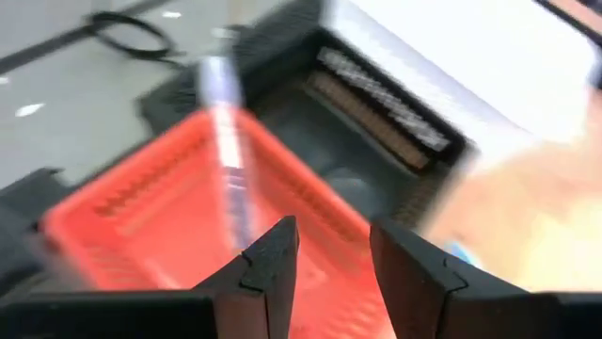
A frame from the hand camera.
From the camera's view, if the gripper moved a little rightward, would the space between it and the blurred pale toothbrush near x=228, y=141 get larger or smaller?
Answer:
Larger.
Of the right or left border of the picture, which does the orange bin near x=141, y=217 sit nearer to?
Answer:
Left.
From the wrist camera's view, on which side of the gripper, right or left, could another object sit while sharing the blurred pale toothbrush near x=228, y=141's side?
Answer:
Left.
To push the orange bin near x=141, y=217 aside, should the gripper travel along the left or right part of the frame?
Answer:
Left.
